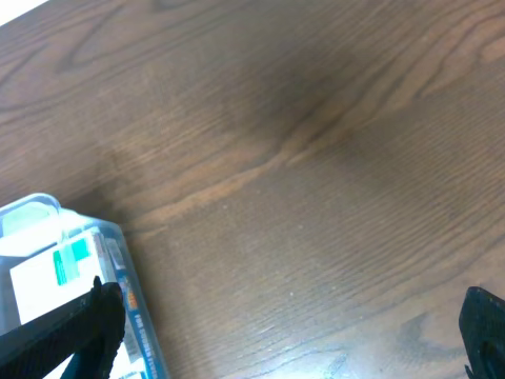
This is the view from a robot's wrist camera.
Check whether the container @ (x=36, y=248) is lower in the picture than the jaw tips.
No.

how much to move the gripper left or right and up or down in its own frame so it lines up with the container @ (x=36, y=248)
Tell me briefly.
It's 24.8 centimeters left and 11.8 centimeters down.

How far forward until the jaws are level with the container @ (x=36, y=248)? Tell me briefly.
That'd be 19.9 centimeters.

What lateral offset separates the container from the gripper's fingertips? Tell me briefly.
Just about 24.8 centimeters left.

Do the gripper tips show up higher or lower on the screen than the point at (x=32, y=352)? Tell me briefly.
The gripper tips are higher in the image.

